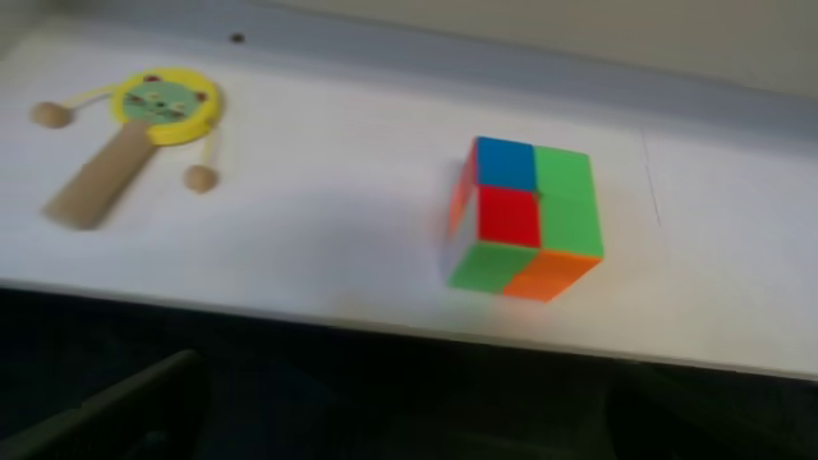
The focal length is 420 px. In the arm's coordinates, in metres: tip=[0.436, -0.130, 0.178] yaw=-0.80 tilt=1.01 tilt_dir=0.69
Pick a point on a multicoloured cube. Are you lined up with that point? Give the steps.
Multicoloured cube: at (524, 219)
Spot straight below the gripper: (369, 423)
Gap right in the image ≈ 0.049 m
Gap up in the image ≈ 0.063 m
Image right, in the arm's axes = (cos(yaw), sin(yaw)) = (cos(-0.80), sin(-0.80)) = (0.697, -0.717)
Image up, in the arm's axes = (-sin(yaw), cos(yaw)) = (0.717, 0.697)
Move = gap right * image right + gap up * image up = 0.049 * (0.697, -0.717) + 0.063 * (0.717, 0.697) = (0.079, 0.009) m
Target = tip + move = (0.436, -0.130) + (0.079, 0.009) = (0.515, -0.121) m
Distance to move = sqrt(0.079^2 + 0.009^2) = 0.080 m
Lined up (within 0.02 m)? 0.080 >= 0.02, so no
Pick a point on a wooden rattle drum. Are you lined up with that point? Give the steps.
Wooden rattle drum: at (128, 138)
Spot straight below the gripper: (369, 423)
Gap right in the image ≈ -0.129 m
Gap up in the image ≈ 0.111 m
Image right, in the arm's axes = (cos(yaw), sin(yaw)) = (cos(-0.80), sin(-0.80)) = (0.697, -0.717)
Image up, in the arm's axes = (-sin(yaw), cos(yaw)) = (0.717, 0.697)
Move = gap right * image right + gap up * image up = -0.129 * (0.697, -0.717) + 0.111 * (0.717, 0.697) = (-0.010, 0.170) m
Target = tip + move = (0.436, -0.130) + (-0.010, 0.170) = (0.426, 0.040) m
Distance to move = sqrt((-0.010)^2 + 0.170^2) = 0.170 m
Lined up (within 0.02 m)? 0.170 >= 0.02, so no
